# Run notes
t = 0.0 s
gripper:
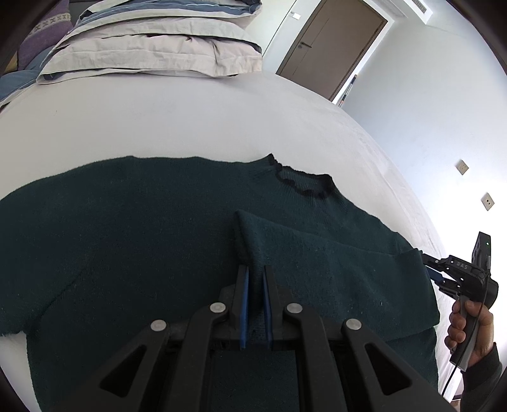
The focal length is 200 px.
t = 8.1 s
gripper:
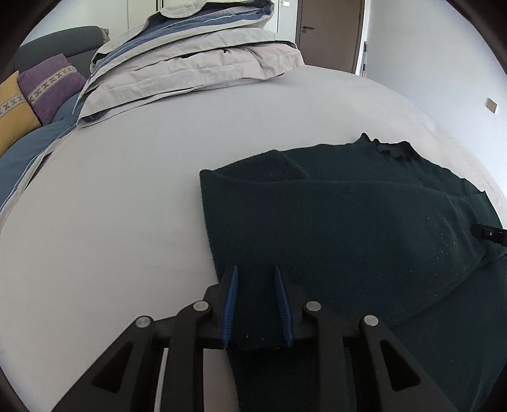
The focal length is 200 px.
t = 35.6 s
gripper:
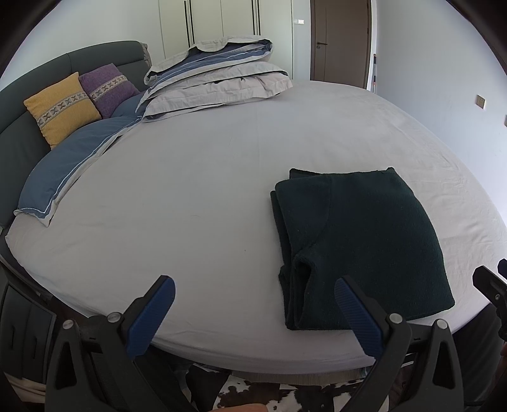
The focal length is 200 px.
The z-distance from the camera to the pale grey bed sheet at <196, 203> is 31.6 cm.
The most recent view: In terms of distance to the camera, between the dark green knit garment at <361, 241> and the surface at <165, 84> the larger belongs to the surface at <165, 84>.
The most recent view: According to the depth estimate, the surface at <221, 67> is 65.1 cm from the camera.
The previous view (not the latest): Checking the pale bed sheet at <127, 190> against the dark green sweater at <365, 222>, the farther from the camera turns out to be the pale bed sheet.
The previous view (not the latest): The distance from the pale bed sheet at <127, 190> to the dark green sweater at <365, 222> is 23.1 cm.
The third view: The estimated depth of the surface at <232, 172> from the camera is 37.0 cm.
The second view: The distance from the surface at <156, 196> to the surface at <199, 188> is 4.4 cm.
